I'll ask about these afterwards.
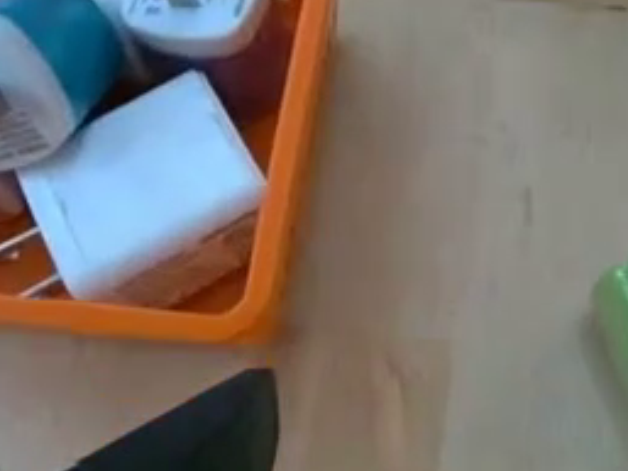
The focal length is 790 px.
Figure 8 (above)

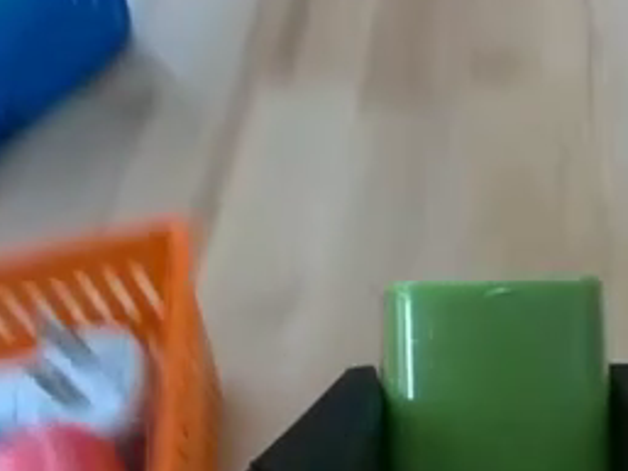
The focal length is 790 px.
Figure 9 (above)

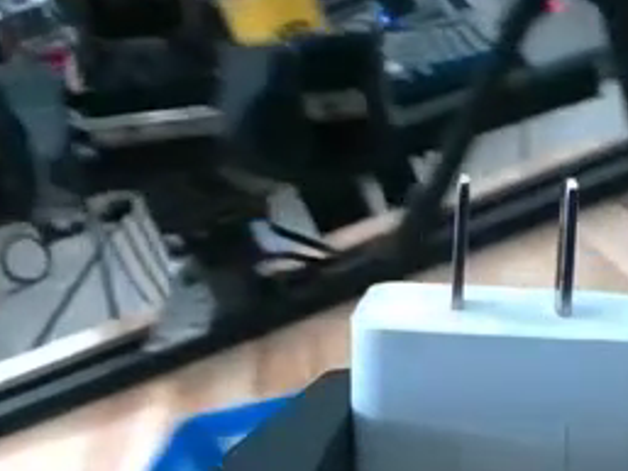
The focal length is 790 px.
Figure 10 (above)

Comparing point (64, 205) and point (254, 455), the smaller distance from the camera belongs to point (254, 455).
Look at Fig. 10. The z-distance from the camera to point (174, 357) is 64.3 cm.
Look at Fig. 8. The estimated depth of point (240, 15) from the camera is 16.8 cm.
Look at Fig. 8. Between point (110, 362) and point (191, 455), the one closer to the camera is point (191, 455).
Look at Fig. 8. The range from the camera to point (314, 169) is 19.1 cm.
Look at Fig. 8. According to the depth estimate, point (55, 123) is 16.3 cm from the camera.
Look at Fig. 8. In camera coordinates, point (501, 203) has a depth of 17.8 cm.
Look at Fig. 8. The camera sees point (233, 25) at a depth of 16.7 cm.
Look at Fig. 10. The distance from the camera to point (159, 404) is 59.7 cm.
